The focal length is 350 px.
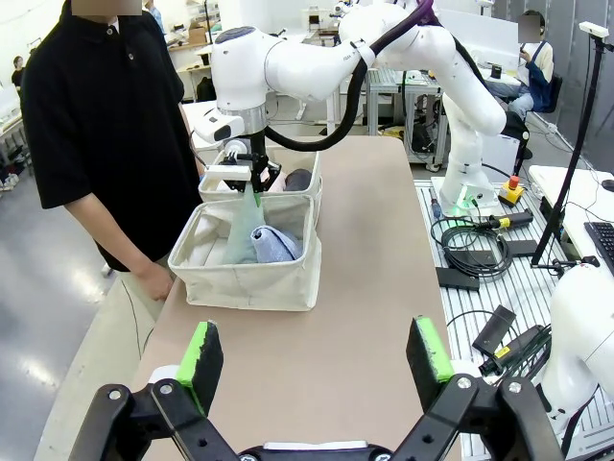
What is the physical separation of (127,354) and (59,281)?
0.97 m

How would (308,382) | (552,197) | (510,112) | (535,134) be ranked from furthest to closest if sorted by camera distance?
(535,134)
(510,112)
(552,197)
(308,382)

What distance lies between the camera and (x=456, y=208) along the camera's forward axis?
3.587 ft

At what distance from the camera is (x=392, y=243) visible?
813 millimetres

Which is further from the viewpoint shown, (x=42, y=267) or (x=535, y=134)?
(x=535, y=134)

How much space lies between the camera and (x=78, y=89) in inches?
21.13

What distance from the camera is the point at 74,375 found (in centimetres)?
148.2

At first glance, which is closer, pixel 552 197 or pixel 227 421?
pixel 227 421

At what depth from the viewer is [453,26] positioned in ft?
7.02

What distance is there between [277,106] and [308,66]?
3.97 metres

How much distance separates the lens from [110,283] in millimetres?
1995

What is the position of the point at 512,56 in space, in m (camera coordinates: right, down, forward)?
(1.589, -1.369, 2.089)

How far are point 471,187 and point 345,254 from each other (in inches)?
22.20

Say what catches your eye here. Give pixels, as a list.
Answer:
- dark rolled towel (299, 179)

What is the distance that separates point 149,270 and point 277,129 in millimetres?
3106

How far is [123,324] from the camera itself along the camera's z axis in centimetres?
174.5

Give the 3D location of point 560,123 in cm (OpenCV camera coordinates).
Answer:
(302.5, -131.8, 319.0)

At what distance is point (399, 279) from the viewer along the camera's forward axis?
728mm
